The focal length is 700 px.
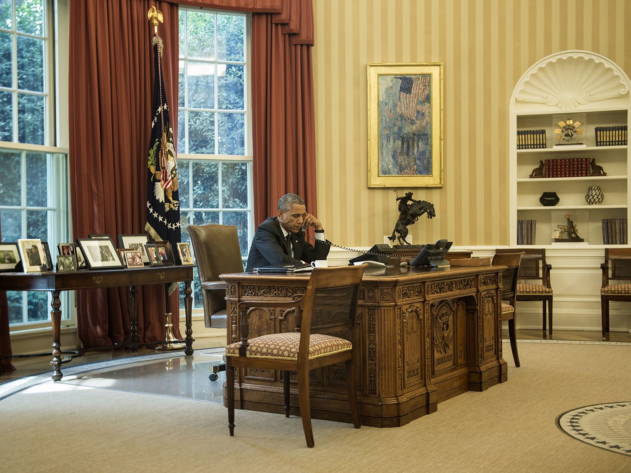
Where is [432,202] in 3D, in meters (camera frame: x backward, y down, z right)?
(-7.82, -0.38, 1.29)

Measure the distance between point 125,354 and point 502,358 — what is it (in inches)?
127

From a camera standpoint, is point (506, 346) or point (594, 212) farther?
point (594, 212)

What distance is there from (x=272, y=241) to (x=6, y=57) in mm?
3076

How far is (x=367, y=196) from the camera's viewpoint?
7.82 m

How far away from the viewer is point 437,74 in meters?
7.78

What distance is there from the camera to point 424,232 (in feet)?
25.6

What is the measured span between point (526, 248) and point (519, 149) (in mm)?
1101

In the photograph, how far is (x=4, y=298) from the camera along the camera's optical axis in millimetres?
5519

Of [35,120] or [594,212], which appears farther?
[594,212]

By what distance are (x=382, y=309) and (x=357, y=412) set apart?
55 cm

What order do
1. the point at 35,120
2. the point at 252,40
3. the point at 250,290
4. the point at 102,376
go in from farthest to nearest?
the point at 252,40
the point at 35,120
the point at 102,376
the point at 250,290

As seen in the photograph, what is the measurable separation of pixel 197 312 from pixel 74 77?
105 inches

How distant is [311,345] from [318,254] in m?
1.91

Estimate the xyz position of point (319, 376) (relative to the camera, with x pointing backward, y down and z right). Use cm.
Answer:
(-392, 78, 2)

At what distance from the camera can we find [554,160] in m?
7.78

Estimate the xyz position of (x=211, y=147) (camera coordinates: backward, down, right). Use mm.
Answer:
(-7402, -949, -1105)

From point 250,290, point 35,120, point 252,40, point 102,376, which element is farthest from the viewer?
point 252,40

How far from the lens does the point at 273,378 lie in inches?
160

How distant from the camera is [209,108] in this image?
291 inches

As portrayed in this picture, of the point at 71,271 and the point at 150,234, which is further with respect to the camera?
the point at 150,234

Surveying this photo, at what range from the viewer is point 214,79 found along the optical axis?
7.42 m

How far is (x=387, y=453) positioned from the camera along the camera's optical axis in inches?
127
